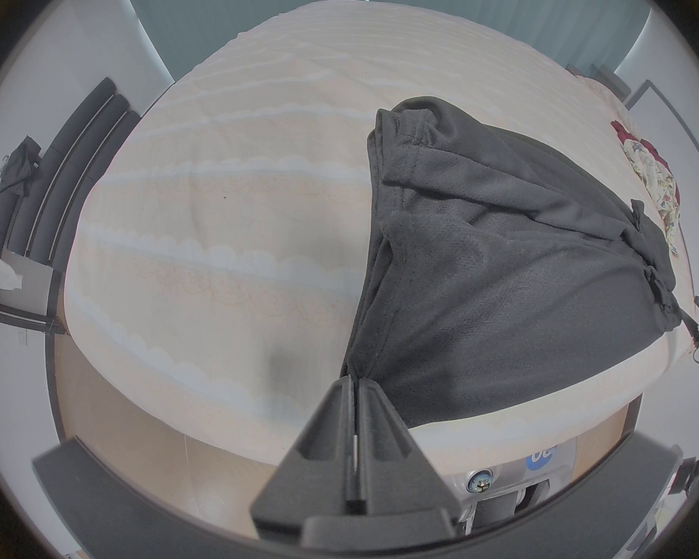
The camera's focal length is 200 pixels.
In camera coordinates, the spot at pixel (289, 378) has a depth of 0.100m.
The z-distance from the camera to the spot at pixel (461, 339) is 0.099m.
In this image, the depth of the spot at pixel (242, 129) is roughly 0.149m.
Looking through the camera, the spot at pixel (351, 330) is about 0.105m away.
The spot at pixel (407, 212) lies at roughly 0.113m from the camera.
